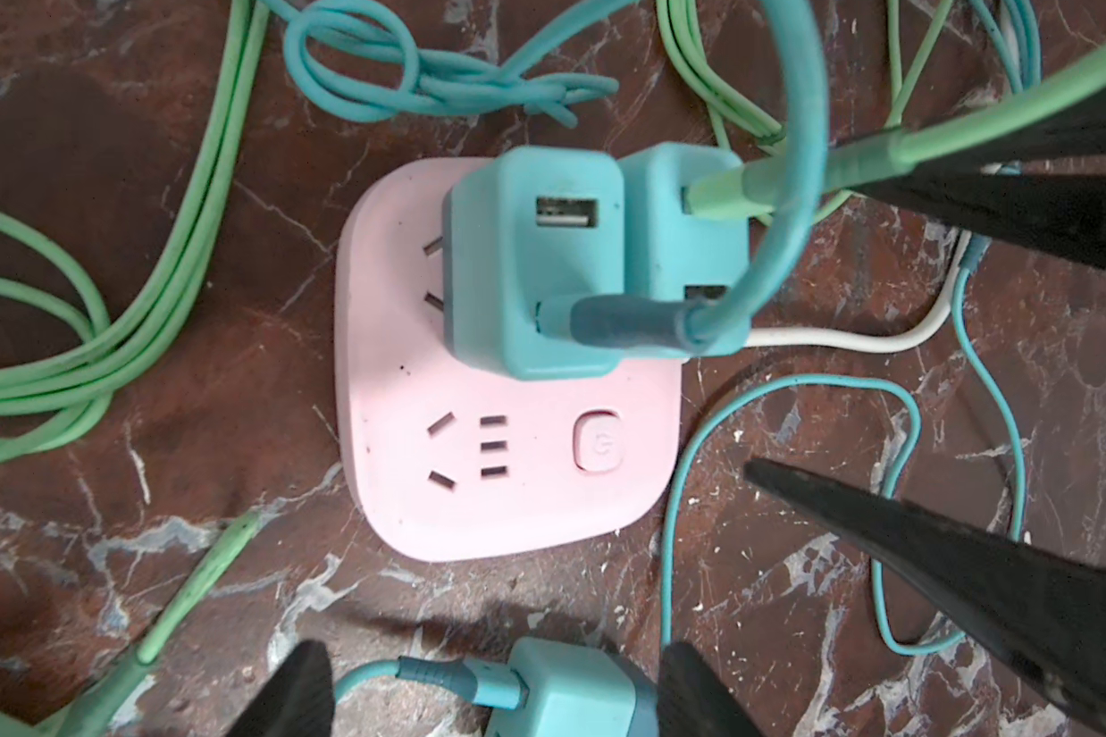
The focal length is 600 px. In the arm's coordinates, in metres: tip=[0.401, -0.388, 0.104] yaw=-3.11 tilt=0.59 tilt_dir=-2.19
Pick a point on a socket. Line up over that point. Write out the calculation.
Socket: pixel (491, 464)
Going straight down, the gripper lands at: (398, 551)
Offset right in the picture: about 0.025 m
Offset up in the picture: about 0.018 m
Picture right, in the arm's axes = (cos(yaw), sin(yaw)) = (cos(-3.11), sin(-3.11)) = (-1.000, -0.032)
Picture up, in the arm's axes = (-sin(yaw), cos(yaw)) = (0.032, -1.000)
Move = offset right * picture right + offset up * picture up = 0.025 * (-1.000, -0.032) + 0.018 * (0.032, -1.000) = (-0.024, -0.019) m
New position = tip + move = (0.401, -0.388) + (-0.024, -0.019) = (0.377, -0.407) m
Length of the move = sqrt((-0.024)^2 + (-0.019)^2) = 0.031 m
Lined up before moving (within 0.02 m)? 0.031 >= 0.02, so no
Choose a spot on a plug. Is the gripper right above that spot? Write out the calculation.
Plug: pixel (532, 219)
Going straight down, the gripper lands at: (398, 551)
Offset right in the picture: about 0.013 m
Offset up in the picture: about 0.070 m
Picture right, in the arm's axes = (cos(yaw), sin(yaw)) = (cos(-3.11), sin(-3.11)) = (-1.000, -0.032)
Picture up, in the arm's axes = (-sin(yaw), cos(yaw)) = (0.032, -1.000)
Move = offset right * picture right + offset up * picture up = 0.013 * (-1.000, -0.032) + 0.070 * (0.032, -1.000) = (-0.011, -0.070) m
New position = tip + move = (0.401, -0.388) + (-0.011, -0.070) = (0.390, -0.458) m
Length of the move = sqrt((-0.011)^2 + (-0.070)^2) = 0.071 m
Lined up (within 0.02 m)? 0.071 >= 0.02, so no
